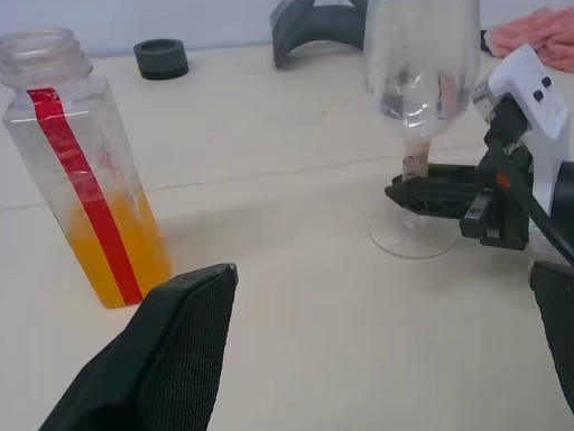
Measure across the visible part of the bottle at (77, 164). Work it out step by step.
Physical size: about 15.7 cm
Edge pixels: (31, 31), (126, 304)
Size in the image = sqrt((126 - 31)^2 + (304 - 31)^2) = 289 px
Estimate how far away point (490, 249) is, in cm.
31.7
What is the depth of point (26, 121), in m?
0.20
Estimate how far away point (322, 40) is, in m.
0.67
